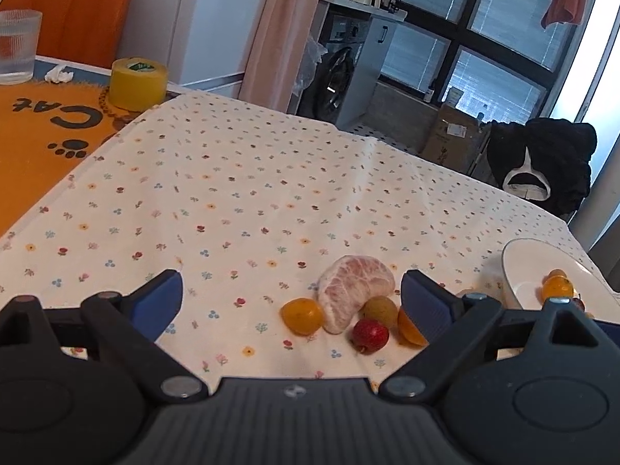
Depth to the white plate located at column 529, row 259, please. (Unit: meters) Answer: Somewhere near 0.372 meters.
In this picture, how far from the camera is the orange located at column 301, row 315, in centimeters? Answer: 24.0 centimeters from the camera.
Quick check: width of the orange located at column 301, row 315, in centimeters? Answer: Approximately 2.6 centimeters.
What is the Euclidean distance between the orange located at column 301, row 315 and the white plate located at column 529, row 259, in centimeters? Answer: ~29.5 centimeters
